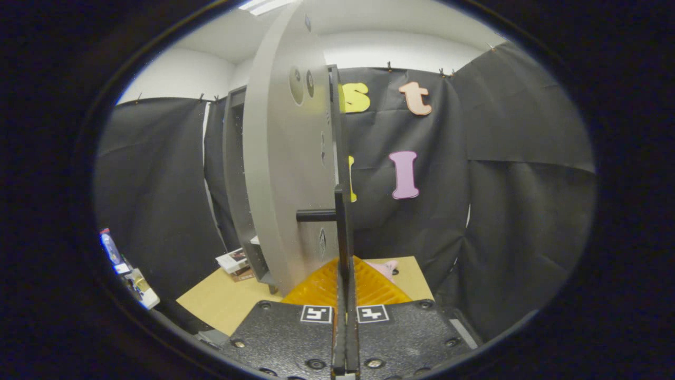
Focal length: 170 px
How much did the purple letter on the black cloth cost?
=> Can't tell from the photo.
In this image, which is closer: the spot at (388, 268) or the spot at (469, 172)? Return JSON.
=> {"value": "spot at (388, 268)"}
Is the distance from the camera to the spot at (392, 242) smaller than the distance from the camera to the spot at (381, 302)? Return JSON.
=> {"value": false}
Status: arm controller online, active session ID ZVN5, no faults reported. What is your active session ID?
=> My active session ID is ZVN5.
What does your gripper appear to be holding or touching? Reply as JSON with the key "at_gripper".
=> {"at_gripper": "a grey panel with a black handle"}
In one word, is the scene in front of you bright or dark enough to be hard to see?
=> Bright
